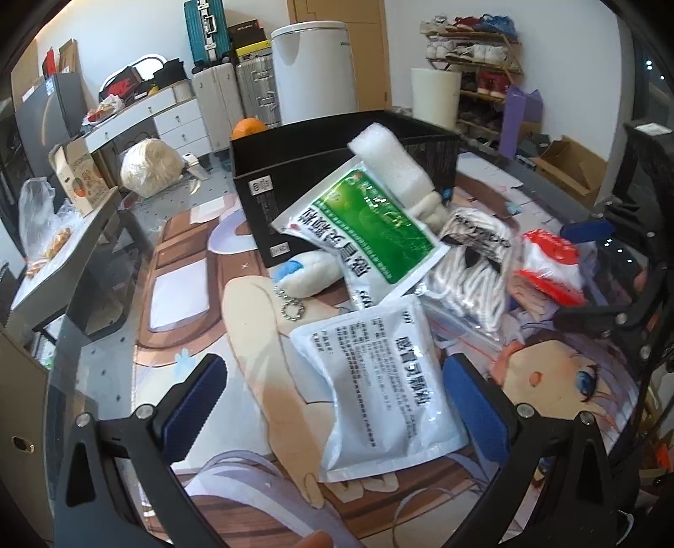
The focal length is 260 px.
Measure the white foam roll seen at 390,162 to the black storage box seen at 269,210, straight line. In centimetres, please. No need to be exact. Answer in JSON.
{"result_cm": 8}

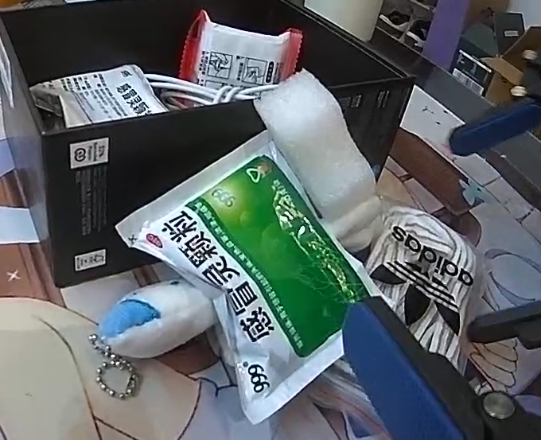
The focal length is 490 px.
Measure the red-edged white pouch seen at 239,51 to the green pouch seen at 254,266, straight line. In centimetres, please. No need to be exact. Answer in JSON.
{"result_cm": 15}

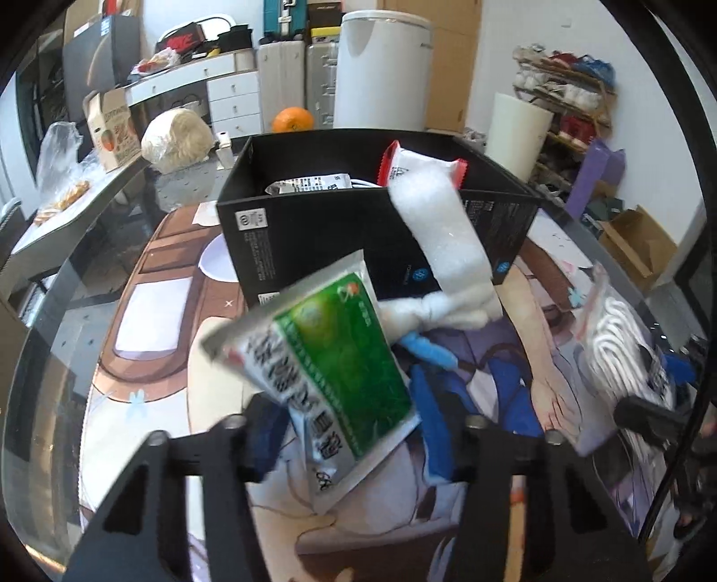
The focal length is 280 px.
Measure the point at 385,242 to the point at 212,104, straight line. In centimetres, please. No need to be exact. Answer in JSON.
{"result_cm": 196}

